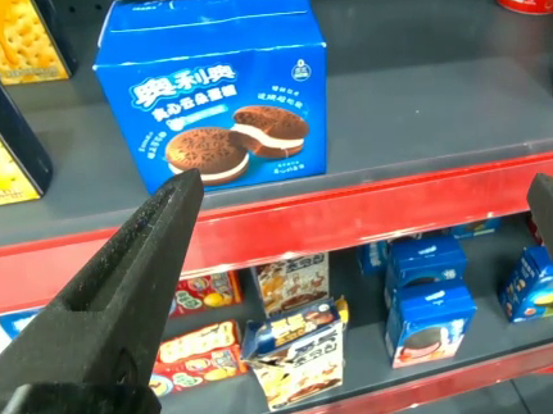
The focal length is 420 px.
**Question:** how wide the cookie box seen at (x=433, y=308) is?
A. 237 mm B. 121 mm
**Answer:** B

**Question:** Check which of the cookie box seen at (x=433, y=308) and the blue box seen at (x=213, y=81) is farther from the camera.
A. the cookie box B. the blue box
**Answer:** A

